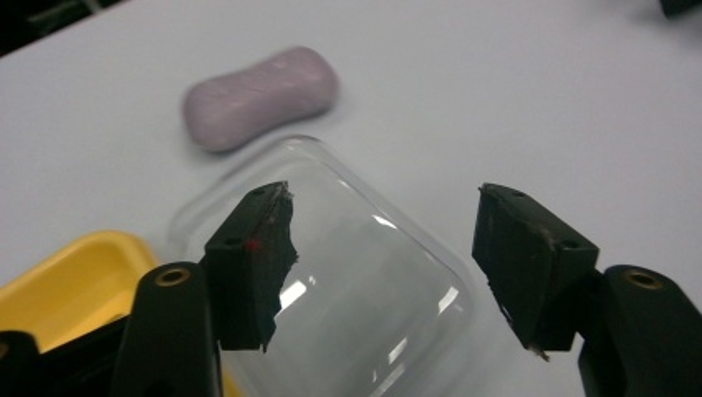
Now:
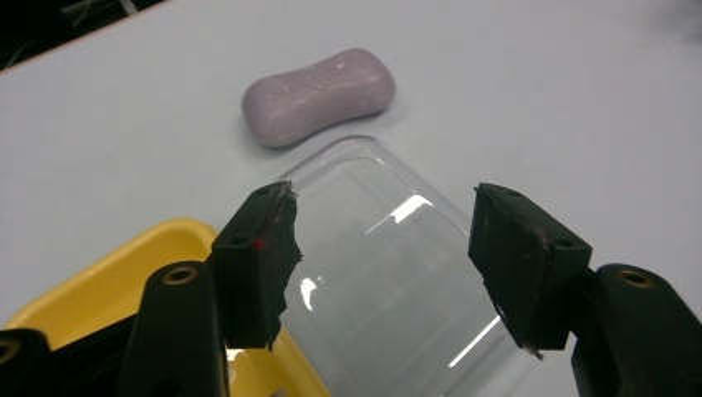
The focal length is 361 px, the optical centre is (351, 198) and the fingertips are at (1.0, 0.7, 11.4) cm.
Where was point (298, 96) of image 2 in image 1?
[237, 99]
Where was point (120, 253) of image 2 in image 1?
[41, 268]
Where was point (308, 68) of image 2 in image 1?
[247, 69]
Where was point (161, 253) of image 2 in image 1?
[85, 268]
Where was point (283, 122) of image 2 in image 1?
[222, 125]
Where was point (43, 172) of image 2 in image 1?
out of view
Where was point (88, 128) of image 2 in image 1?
[28, 136]
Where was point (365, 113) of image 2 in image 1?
[306, 113]
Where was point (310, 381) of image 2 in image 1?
out of view
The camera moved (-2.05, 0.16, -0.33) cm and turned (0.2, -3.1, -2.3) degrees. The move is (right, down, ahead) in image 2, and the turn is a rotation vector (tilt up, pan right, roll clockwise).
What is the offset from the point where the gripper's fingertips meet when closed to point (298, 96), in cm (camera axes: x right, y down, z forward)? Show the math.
In image 1: (237, 99)
Lens distortion: small
With the camera's turn undone = (237, 99) rotated by (-0.2, 3.1, 2.3) degrees = (262, 98)
Parallax in x = 262 - 298 = -36 px
Pixels from centre = 262 - 351 = -89 px
Depth = (focal length · move right - pixels from centre · move ahead) / parallax = (361 · (-2.05) - (-89) · (-0.33)) / (-36) = (-740.05 - 29.37) / (-36) = -769.42 / (-36) = 21.4 cm
Right of the camera = (x - centre x) · depth / focal length = (298 - 351) · 21.4 / 361 = -3.1 cm
Down from the camera = (y - centre y) · depth / focal length = (96 - 198) · 21.4 / 361 = -6.0 cm
Offset = (right, down, depth) - fingertips = (-3.1, -6.0, 21.4) - (1.0, 0.7, 11.4) = (-4.1, -6.7, 10.0) cm
Between the fingers? no
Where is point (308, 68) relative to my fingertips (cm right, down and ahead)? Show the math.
In image 1: (247, 69)
Lens distortion: small
With the camera's turn undone = (247, 69) rotated by (-0.2, 3.1, 2.3) degrees = (273, 69)
Parallax in x = 273 - 308 = -35 px
Pixels from centre = 273 - 351 = -78 px
Depth = (focal length · move right - pixels from centre · move ahead) / parallax = (361 · (-2.05) - (-78) · (-0.33)) / (-35) = (-740.05 - 25.74) / (-35) = -765.79 / (-35) = 21.9 cm
Right of the camera = (x - centre x) · depth / focal length = (308 - 351) · 21.9 / 361 = -2.6 cm
Down from the camera = (y - centre y) · depth / focal length = (68 - 198) · 21.9 / 361 = -7.9 cm
Offset = (right, down, depth) - fingertips = (-2.6, -7.9, 21.9) - (1.0, 0.7, 11.4) = (-3.6, -8.6, 10.5) cm
Between the fingers? no
